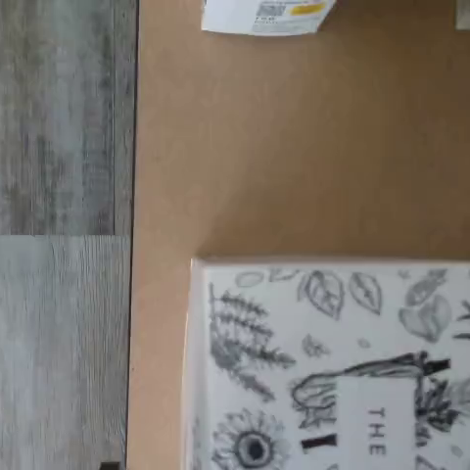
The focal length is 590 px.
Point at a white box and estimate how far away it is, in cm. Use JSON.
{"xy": [237, 17], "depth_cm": 27.4}
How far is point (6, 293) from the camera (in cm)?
37.1
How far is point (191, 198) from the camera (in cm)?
29.8
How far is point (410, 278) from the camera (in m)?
0.113
